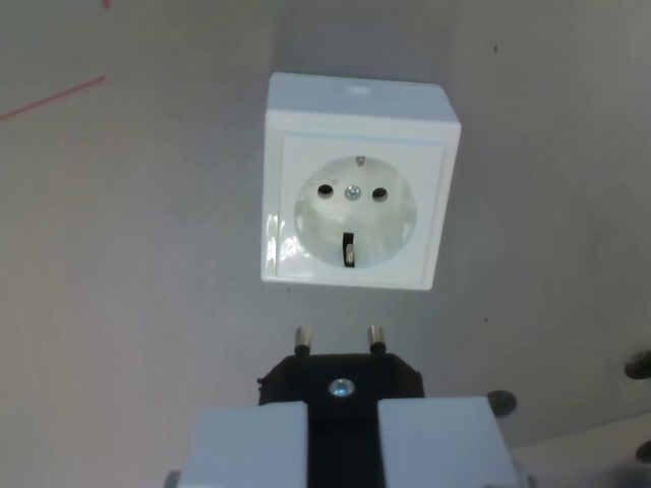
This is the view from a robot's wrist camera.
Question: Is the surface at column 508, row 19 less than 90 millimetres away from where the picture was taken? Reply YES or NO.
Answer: NO.

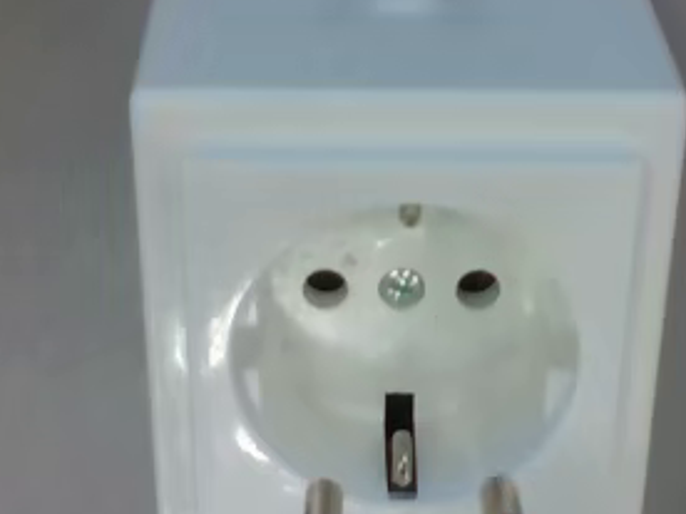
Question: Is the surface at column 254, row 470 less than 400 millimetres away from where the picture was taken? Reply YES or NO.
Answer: YES.

